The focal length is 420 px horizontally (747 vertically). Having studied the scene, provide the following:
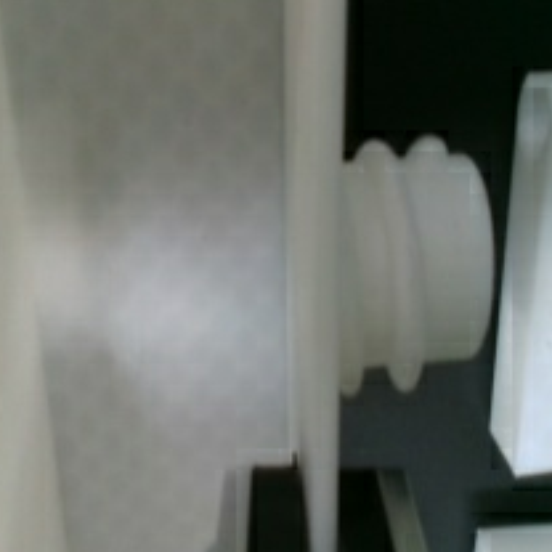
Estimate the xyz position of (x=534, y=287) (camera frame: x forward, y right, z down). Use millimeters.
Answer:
(94, 58, 2)

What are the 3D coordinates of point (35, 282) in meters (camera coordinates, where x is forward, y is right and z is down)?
(0.082, -0.046, 0.001)

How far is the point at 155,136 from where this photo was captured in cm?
9.4

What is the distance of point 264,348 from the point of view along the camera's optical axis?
0.345 ft

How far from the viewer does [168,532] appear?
0.11 m

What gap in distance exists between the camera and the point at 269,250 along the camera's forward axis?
0.331 feet

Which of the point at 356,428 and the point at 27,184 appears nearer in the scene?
the point at 27,184

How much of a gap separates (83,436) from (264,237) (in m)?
0.05

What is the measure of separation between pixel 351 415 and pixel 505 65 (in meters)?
0.06

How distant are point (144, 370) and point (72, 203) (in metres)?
0.03

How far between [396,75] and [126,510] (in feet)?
0.30

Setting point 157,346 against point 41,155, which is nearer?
point 41,155

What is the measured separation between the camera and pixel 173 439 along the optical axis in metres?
0.11

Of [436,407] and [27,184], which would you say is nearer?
[27,184]

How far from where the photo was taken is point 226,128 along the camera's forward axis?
0.10 m

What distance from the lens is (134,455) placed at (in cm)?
10.8

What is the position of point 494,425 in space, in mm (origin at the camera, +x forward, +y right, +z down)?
(109, 57, 22)

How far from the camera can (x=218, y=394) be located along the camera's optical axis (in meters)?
0.11

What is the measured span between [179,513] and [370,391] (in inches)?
2.11

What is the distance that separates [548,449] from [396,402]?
3.6cm

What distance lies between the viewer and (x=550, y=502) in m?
0.12
